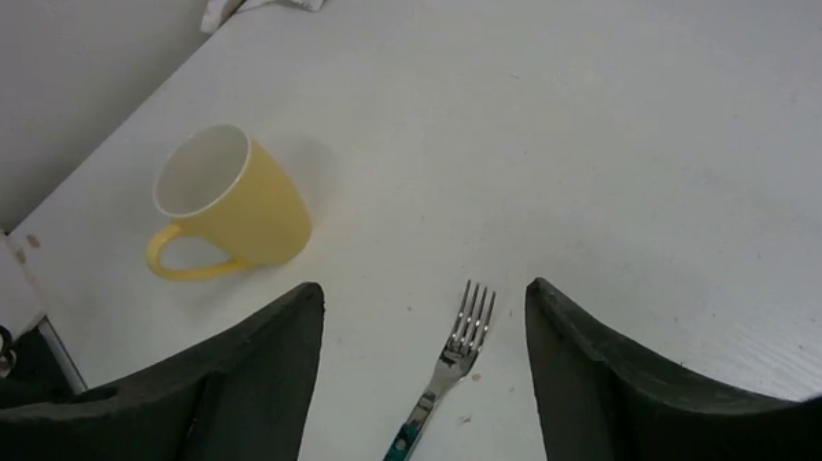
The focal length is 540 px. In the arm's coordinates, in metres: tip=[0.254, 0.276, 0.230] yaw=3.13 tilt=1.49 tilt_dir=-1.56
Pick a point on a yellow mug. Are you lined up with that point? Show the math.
Yellow mug: pixel (224, 172)
Spot straight below the gripper: (551, 449)
Gap right in the image ≈ -0.210 m
Gap up in the image ≈ 0.200 m
Image right, in the arm's axes = (cos(yaw), sin(yaw)) = (cos(3.13), sin(3.13)) = (-1.000, 0.012)
Image up, in the arm's axes = (-sin(yaw), cos(yaw)) = (-0.012, -1.000)
Move = gap right · image right + gap up · image up = -0.210 · (-1.000, 0.012) + 0.200 · (-0.012, -1.000) = (0.208, -0.203) m
Target = tip + move = (0.254, 0.276) + (0.208, -0.203) = (0.462, 0.073) m
Length of the move = √(0.208² + (-0.203)²) = 0.291 m
Lined up (within 0.02 m)? 0.291 ≥ 0.02, so no
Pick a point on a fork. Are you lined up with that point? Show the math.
Fork: pixel (461, 349)
Spot straight below the gripper: (551, 449)
Gap right in the image ≈ -0.050 m
Gap up in the image ≈ 0.065 m
Image right, in the arm's axes = (cos(yaw), sin(yaw)) = (cos(3.13), sin(3.13)) = (-1.000, 0.012)
Image up, in the arm's axes = (-sin(yaw), cos(yaw)) = (-0.012, -1.000)
Move = gap right · image right + gap up · image up = -0.050 · (-1.000, 0.012) + 0.065 · (-0.012, -1.000) = (0.049, -0.066) m
Target = tip + move = (0.254, 0.276) + (0.049, -0.066) = (0.303, 0.210) m
Length of the move = √(0.049² + (-0.066)²) = 0.082 m
Lined up (within 0.02 m)? 0.082 ≥ 0.02, so no
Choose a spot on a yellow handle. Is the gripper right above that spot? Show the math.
Yellow handle: pixel (172, 232)
Spot straight below the gripper: (551, 449)
Gap right in the image ≈ -0.226 m
Gap up in the image ≈ 0.138 m
Image right, in the arm's axes = (cos(yaw), sin(yaw)) = (cos(3.13), sin(3.13)) = (-1.000, 0.012)
Image up, in the arm's axes = (-sin(yaw), cos(yaw)) = (-0.012, -1.000)
Move = gap right · image right + gap up · image up = -0.226 · (-1.000, 0.012) + 0.138 · (-0.012, -1.000) = (0.224, -0.141) m
Target = tip + move = (0.254, 0.276) + (0.224, -0.141) = (0.478, 0.135) m
Length of the move = √(0.224² + (-0.141)²) = 0.265 m
Lined up (within 0.02 m)? 0.265 ≥ 0.02, so no
